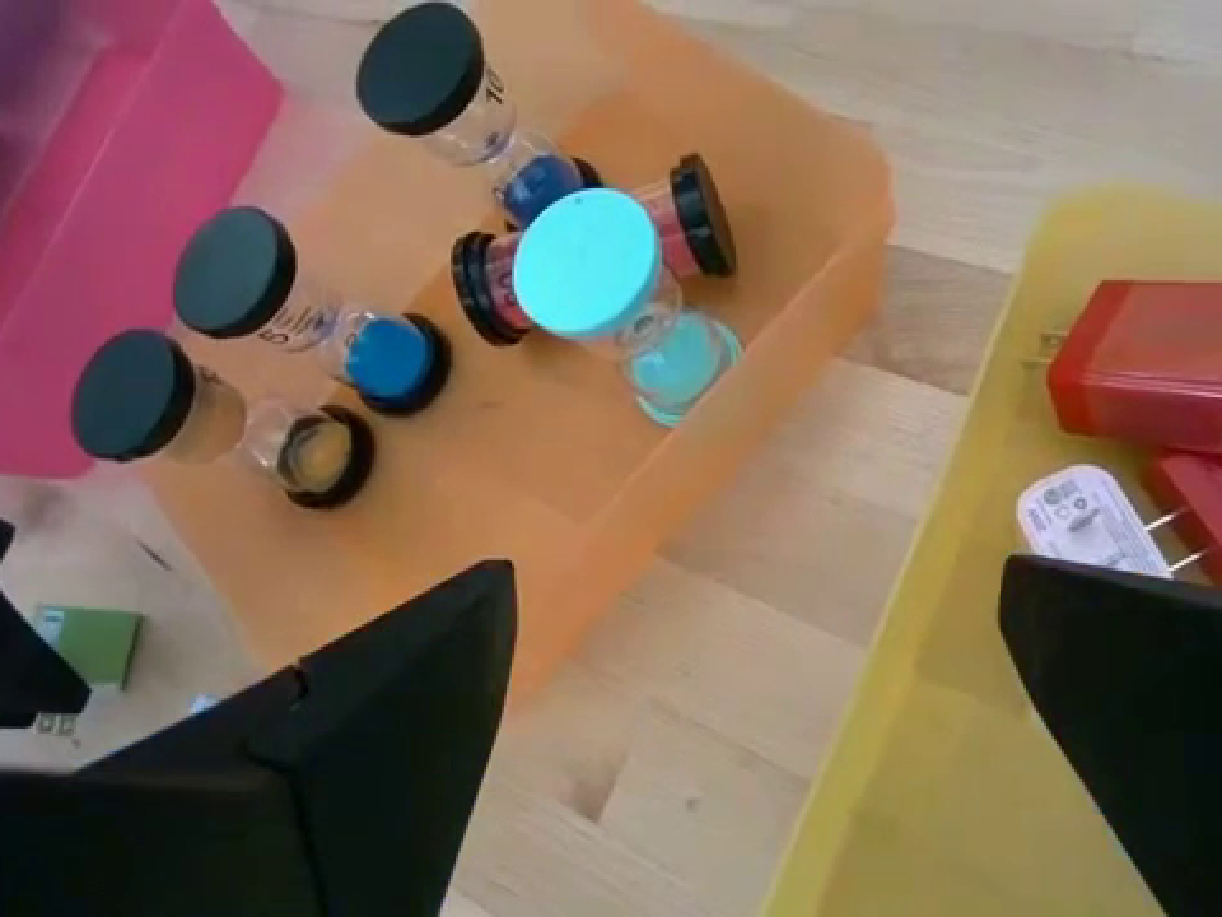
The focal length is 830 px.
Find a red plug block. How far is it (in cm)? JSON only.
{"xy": [1185, 357], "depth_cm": 21.6}
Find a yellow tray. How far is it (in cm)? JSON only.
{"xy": [953, 826], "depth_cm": 25.3}
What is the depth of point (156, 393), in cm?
27.0
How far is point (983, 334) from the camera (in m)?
0.289
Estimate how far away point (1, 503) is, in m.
0.431
